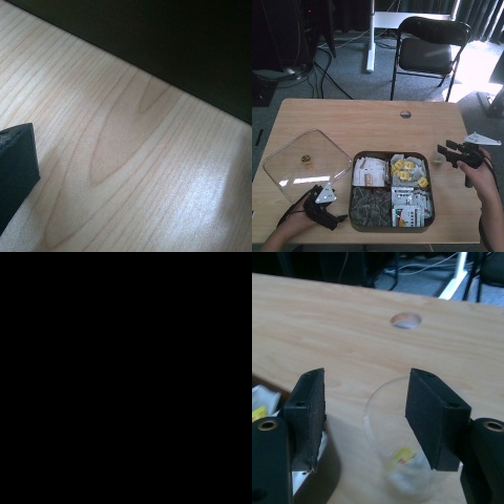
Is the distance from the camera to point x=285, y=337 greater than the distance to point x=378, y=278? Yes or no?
No

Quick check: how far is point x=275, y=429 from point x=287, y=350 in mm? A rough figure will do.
About 313 millimeters

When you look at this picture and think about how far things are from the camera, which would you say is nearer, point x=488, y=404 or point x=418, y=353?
Point x=488, y=404

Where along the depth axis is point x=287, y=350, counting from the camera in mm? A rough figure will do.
About 348 millimeters

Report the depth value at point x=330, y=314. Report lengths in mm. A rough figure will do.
About 415 millimeters

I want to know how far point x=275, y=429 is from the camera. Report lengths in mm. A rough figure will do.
About 64 millimeters

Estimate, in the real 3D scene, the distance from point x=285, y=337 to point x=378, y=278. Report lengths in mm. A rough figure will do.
About 1674 millimeters

